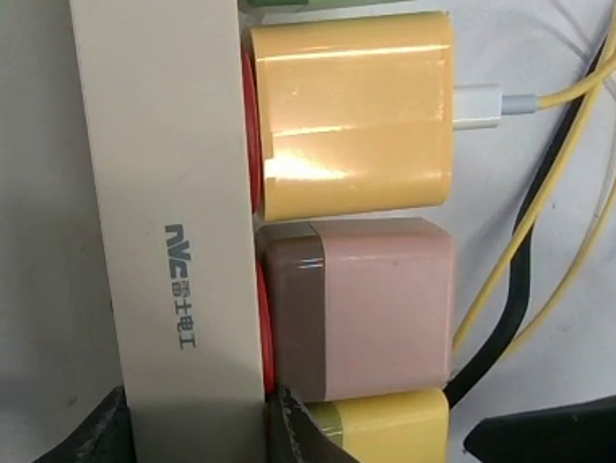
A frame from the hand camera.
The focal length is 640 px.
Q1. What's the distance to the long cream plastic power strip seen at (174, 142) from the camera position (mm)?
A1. 113 millimeters

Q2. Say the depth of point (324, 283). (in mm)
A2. 141 millimeters

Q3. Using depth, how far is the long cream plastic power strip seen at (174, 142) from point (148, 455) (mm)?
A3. 64 millimeters

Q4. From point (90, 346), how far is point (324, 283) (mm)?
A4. 64 millimeters

